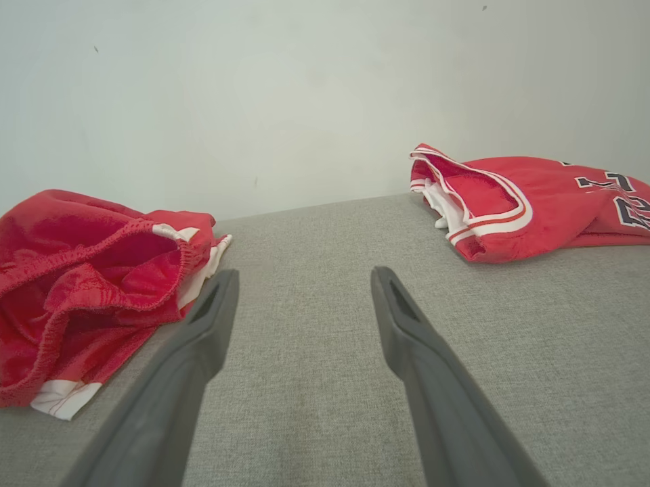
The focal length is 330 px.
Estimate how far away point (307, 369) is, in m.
0.209
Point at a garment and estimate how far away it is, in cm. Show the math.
Position in the image: (86, 271)
Opposite edges: (2, 216), (128, 357)
Size in the image = sqrt((128 - 2)**2 + (357 - 216)**2) = 189 px
True size ~ 12.0 cm
Distance = focal length * true size / size in the image = 330 * 12.0 / 189 = 21.0 cm
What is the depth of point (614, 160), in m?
0.566
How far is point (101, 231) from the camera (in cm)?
23.7
